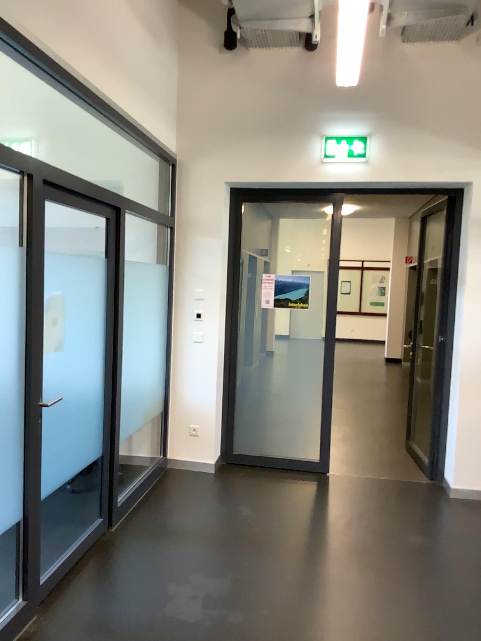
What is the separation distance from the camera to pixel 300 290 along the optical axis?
463 centimetres

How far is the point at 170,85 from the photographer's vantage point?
4.32 metres

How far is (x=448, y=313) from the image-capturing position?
428 cm

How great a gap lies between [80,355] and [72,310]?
37 cm

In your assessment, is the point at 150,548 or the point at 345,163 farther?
the point at 345,163

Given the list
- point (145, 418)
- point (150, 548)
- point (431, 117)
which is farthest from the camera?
point (145, 418)

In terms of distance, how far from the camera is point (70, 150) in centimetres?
425

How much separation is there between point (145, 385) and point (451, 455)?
2.52 m

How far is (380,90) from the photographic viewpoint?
4090 mm

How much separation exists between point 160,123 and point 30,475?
2.75 metres

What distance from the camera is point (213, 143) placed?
4.36 meters

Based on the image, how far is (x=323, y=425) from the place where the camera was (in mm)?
4562

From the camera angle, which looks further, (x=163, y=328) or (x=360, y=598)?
(x=163, y=328)

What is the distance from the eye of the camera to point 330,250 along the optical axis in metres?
4.52

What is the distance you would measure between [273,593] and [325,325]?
89.7 inches

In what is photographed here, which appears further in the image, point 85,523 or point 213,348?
point 213,348

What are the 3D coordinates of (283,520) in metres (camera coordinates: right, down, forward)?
(0.29, 1.40, 3.58)

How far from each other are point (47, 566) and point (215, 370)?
2064 millimetres

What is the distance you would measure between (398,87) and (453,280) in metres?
1.55

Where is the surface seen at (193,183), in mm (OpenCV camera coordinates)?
(-387, -1085, 4406)

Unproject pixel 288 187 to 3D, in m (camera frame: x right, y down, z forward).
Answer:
(0.40, -1.03, 4.36)

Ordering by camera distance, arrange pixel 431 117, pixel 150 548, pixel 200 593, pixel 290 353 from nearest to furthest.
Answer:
pixel 200 593, pixel 150 548, pixel 431 117, pixel 290 353

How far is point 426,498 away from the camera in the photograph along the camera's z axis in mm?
4027
